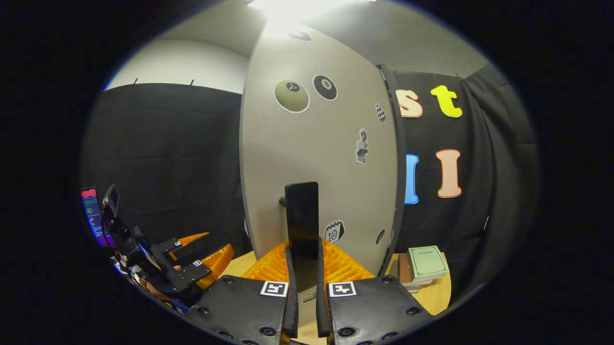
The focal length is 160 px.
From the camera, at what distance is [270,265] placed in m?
0.091

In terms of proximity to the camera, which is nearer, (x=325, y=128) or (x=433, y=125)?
(x=325, y=128)

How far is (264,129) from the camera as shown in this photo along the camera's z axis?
0.445ft

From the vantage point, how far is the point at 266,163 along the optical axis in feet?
0.449

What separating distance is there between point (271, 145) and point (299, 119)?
0.159 ft

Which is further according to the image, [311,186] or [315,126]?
[315,126]

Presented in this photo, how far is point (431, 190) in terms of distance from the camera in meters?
0.638

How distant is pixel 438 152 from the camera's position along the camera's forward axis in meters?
0.609

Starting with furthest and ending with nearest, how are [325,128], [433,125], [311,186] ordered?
[433,125] > [325,128] > [311,186]

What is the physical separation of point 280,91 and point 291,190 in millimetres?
127

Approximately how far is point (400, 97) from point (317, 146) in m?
0.902

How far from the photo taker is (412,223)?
683 mm

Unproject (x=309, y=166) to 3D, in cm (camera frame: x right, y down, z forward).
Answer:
(0.1, -1.3, 16.5)

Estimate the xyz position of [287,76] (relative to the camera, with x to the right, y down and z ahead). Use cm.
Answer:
(-2.5, -14.0, 15.1)

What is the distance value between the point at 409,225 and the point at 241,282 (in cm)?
91.3

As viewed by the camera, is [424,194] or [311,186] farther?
[424,194]

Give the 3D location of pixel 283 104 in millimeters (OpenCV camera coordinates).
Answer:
(-27, -89, 148)

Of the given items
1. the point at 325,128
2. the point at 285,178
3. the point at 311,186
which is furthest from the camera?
the point at 325,128

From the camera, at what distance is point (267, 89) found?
138mm

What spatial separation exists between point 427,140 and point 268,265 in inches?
36.61

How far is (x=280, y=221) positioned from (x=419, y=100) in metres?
1.019

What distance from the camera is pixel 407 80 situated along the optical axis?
64.4cm

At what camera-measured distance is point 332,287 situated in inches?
2.38
